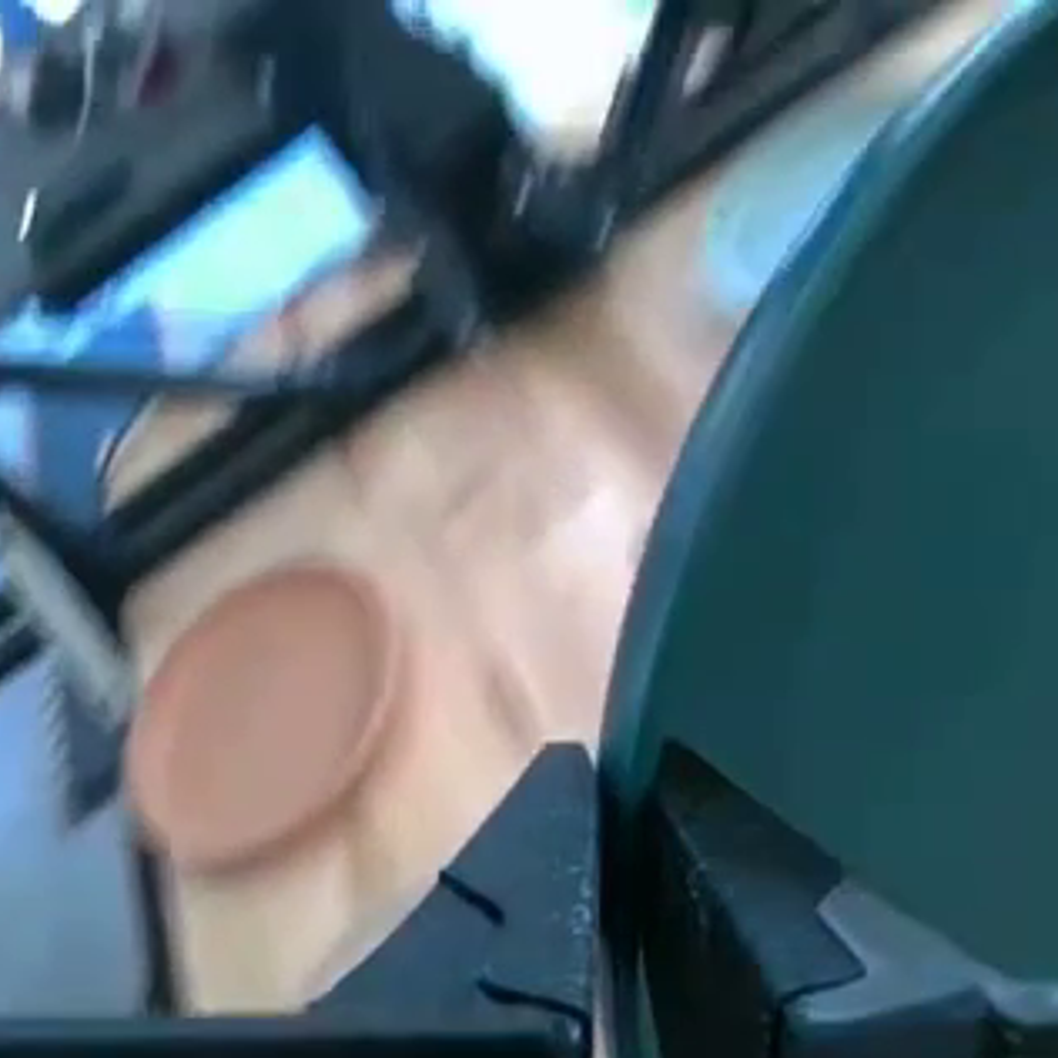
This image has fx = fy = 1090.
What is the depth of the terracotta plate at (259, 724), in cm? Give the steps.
Real span ≈ 18.8 cm
Opposite edges: (149, 831), (379, 601)
Apparent span = √((379 - 149)² + (831 - 601)²) = 325 px
Depth = focal length · real span / apparent span = 1090 · 18.8 / 325 = 63.1 cm
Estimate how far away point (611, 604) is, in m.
0.56
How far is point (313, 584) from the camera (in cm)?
66.3
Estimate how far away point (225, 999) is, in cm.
55.2
